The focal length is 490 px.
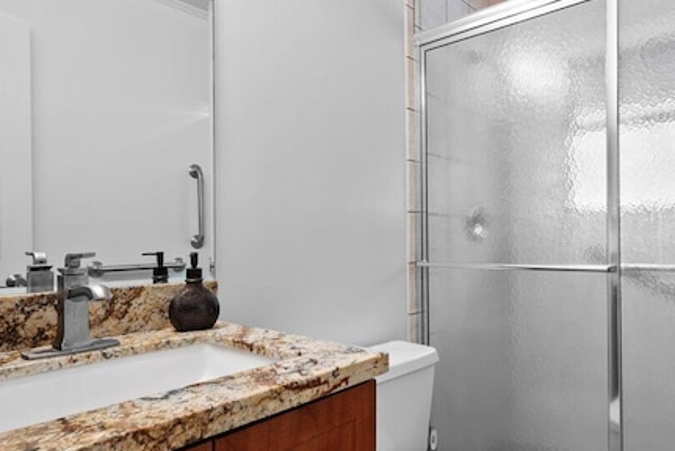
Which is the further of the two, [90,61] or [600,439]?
[600,439]

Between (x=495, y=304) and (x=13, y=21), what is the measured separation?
1494mm

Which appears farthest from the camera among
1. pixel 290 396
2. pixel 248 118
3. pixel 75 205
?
pixel 248 118

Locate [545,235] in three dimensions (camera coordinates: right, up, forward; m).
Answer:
(0.68, -0.03, 1.53)

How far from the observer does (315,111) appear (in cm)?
154

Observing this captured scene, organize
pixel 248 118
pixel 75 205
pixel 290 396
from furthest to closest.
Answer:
1. pixel 248 118
2. pixel 75 205
3. pixel 290 396

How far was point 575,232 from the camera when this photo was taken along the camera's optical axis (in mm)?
1459

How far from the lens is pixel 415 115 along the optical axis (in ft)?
6.25

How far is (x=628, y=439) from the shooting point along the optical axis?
4.38ft

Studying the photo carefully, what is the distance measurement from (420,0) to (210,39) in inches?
40.0

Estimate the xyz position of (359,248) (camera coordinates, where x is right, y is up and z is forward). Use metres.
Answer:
(0.08, -0.08, 1.66)

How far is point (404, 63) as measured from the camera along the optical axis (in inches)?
74.6

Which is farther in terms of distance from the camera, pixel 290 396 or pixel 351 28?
pixel 351 28

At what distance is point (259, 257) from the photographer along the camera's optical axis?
1366 millimetres

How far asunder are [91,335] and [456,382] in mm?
1254

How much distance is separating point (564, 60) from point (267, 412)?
1411 mm

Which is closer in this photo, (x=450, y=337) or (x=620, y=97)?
(x=620, y=97)

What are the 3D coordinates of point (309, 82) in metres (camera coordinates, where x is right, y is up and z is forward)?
(-0.08, 0.44, 1.53)

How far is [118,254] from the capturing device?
1119mm

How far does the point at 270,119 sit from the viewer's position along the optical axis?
1.40 metres

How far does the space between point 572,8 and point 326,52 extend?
0.79 metres

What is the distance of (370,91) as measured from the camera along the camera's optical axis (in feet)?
5.75

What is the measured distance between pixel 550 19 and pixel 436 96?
1.59 feet
